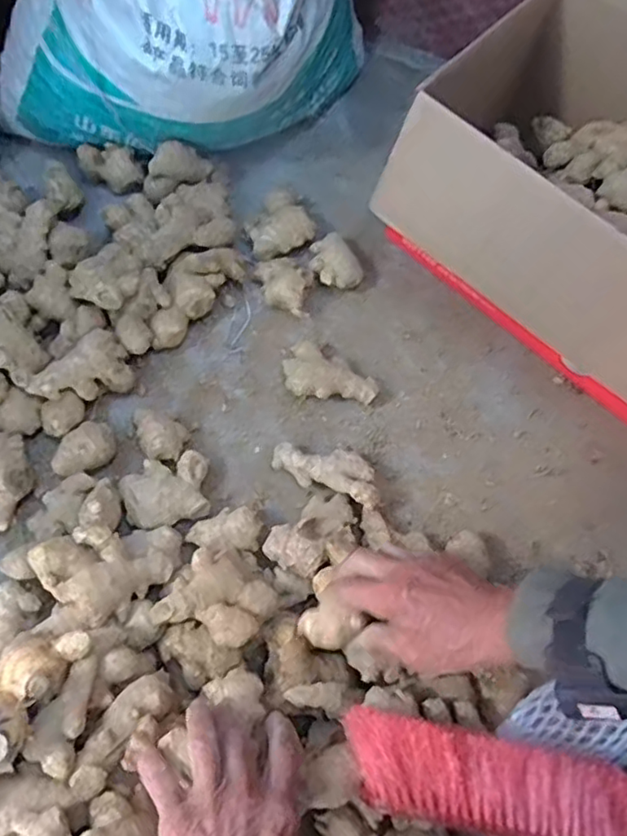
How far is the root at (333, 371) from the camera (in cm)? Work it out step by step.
Edges: (289, 351), (371, 403)
True size: about 10.6 cm
Apparent size = sqrt((371 - 289)^2 + (403 - 351)^2) = 97 px
Focal length: about 600 px
Distance = focal length * true size / apparent size = 600 * 10.6 / 97 = 65.6 cm
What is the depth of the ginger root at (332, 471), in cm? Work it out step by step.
Edges: (272, 458), (378, 491)
True size: about 11.5 cm
Apparent size = sqrt((378 - 272)^2 + (491 - 458)^2) = 111 px
Distance = focal length * true size / apparent size = 600 * 11.5 / 111 = 62.2 cm
